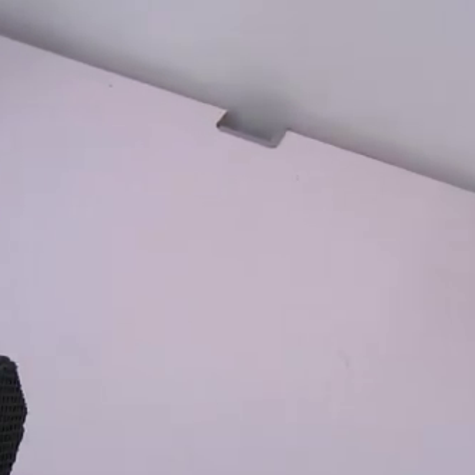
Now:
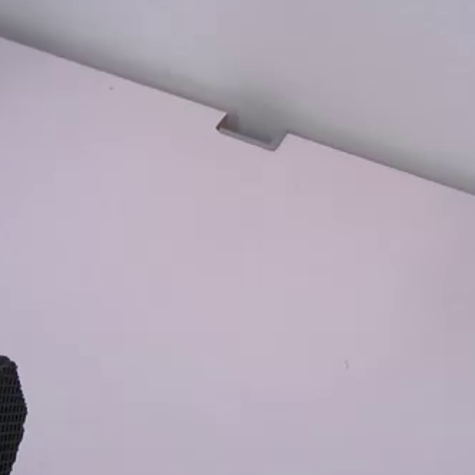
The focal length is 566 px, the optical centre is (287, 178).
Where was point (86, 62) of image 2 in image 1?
[88, 60]
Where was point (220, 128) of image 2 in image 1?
[220, 126]
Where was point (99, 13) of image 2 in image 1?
[101, 11]
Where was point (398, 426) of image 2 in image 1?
[398, 424]
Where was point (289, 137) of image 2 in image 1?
[289, 134]
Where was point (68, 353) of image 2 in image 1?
[70, 351]
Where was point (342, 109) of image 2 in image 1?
[343, 107]
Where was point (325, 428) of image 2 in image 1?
[325, 425]
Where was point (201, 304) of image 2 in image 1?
[202, 302]
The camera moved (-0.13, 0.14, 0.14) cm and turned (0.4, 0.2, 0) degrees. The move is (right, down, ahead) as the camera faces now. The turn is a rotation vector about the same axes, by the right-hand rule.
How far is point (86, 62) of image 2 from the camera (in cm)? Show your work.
Match in image 1: (88, 60)
Lens distortion: small
With the camera's turn undone = (88, 60) rotated by (-0.4, -0.2, 0) degrees = (86, 64)
Disparity in y = 64 - 62 = 2 px, too small to triangulate
Depth: about 63.2 cm
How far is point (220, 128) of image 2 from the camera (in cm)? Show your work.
Match in image 1: (220, 126)
Lens distortion: small
With the camera's turn undone = (220, 126) rotated by (-0.4, -0.2, 0) degrees = (218, 130)
Disparity in x = 218 - 220 = -2 px, too small to triangulate
Depth: about 55.5 cm
